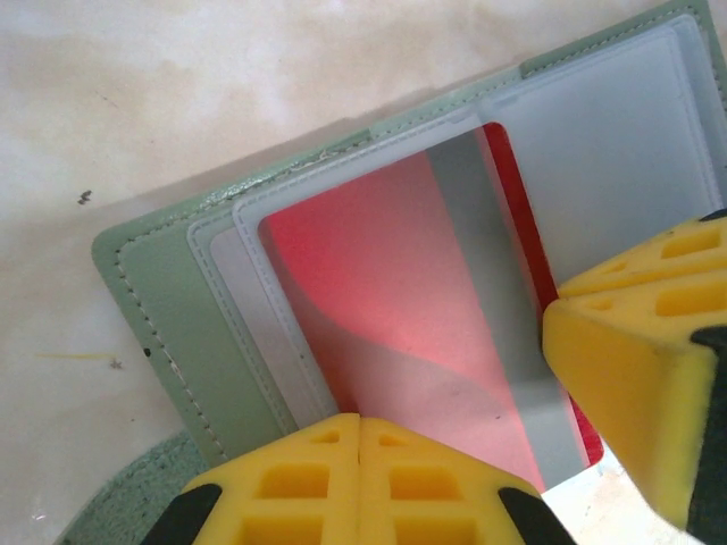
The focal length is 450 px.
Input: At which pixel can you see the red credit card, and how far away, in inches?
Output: (398, 307), 3.7in
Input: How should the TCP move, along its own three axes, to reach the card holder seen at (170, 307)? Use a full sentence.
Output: From the current fingertip position, the card holder seen at (170, 307) is reached by moving 1.4in to the left, 1.2in up and 0.1in forward.
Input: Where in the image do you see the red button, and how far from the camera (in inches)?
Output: I can't find the red button in this picture.
